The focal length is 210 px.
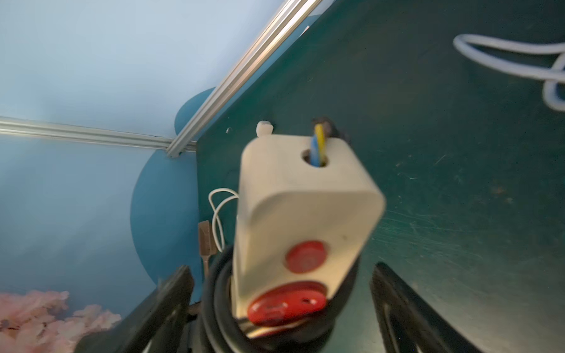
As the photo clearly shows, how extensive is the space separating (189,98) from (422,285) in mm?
623

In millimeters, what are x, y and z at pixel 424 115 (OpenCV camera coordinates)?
(177, -72, 265)

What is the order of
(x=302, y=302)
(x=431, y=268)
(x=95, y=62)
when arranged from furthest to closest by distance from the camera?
(x=95, y=62) > (x=431, y=268) > (x=302, y=302)

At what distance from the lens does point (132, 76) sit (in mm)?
473

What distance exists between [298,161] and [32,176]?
837mm

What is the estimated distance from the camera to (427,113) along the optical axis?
10.31 inches

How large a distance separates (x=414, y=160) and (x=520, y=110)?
0.100 m

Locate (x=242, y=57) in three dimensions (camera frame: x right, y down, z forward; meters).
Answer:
(-0.081, -0.226, 0.411)

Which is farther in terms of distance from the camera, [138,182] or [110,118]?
[138,182]

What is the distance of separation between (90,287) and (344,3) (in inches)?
34.77

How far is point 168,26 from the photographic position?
1.234 ft

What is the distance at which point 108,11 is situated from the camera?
0.333 meters

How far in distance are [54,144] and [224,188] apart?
0.513 metres

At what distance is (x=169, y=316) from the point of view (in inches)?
3.48

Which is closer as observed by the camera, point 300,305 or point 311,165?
point 311,165

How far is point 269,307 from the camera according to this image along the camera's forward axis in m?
0.096

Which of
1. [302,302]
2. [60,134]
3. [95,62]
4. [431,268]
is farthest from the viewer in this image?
[60,134]

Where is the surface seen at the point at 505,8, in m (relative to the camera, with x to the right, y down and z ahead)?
(0.230, -0.161, 0.212)

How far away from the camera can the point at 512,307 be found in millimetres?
215

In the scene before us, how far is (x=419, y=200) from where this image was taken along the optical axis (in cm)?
26.9

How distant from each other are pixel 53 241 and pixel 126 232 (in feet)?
0.523

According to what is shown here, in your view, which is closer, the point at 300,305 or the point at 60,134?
the point at 300,305

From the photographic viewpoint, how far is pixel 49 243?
21.86 inches
